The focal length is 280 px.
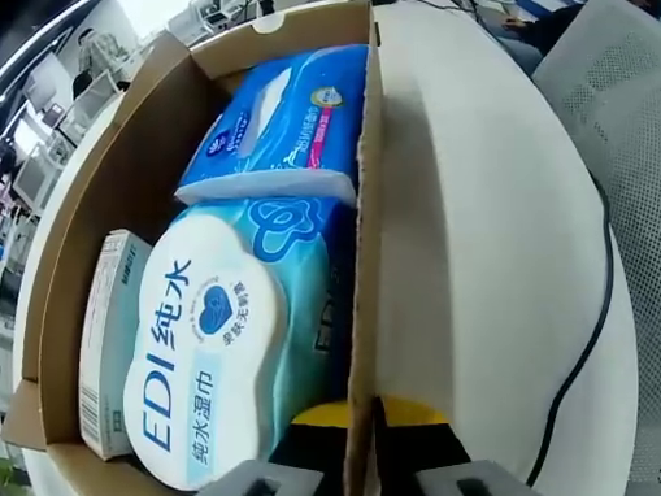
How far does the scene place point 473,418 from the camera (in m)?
0.094

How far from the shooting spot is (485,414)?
9.3cm

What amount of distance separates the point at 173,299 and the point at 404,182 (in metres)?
0.135

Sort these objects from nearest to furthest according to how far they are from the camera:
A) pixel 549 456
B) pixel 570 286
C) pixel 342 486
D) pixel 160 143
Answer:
pixel 342 486, pixel 549 456, pixel 570 286, pixel 160 143

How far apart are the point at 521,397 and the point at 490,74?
275 millimetres

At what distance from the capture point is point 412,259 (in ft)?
0.442

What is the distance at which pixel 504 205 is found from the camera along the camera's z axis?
13.6 cm

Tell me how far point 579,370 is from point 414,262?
11.0 cm

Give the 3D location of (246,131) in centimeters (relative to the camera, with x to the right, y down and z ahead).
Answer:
(-4.5, -6.0, 12.9)

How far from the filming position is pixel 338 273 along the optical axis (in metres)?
0.102

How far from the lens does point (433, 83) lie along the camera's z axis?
0.650 feet

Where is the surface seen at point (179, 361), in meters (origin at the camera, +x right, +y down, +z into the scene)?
(-0.054, 0.037, 0.079)

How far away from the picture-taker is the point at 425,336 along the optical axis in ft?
0.383

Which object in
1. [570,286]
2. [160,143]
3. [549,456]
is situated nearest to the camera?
[549,456]

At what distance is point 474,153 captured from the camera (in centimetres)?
15.6

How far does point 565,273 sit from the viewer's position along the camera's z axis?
11.0cm

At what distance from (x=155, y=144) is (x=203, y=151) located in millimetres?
54

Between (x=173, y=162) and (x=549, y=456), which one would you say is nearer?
(x=549, y=456)

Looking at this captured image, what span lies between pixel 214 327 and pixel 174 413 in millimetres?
37

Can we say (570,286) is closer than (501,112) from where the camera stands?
Yes

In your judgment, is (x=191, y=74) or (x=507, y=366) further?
(x=191, y=74)

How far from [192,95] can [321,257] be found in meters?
0.191

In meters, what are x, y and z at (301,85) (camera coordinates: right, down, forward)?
(-0.018, -0.088, 0.129)
